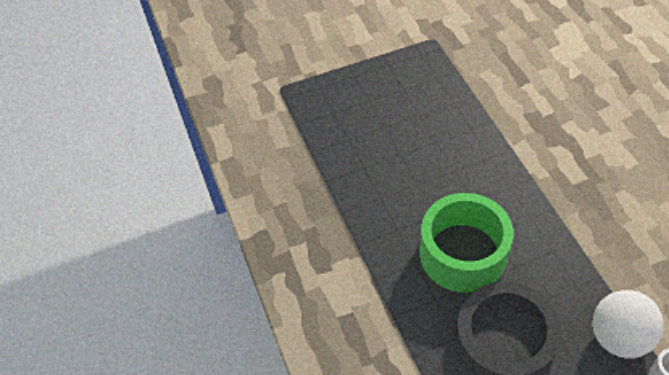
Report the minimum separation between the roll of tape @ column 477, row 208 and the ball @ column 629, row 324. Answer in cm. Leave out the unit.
10.3

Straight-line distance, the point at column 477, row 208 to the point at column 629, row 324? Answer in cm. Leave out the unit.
20.1

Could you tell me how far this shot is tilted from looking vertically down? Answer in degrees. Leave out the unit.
36

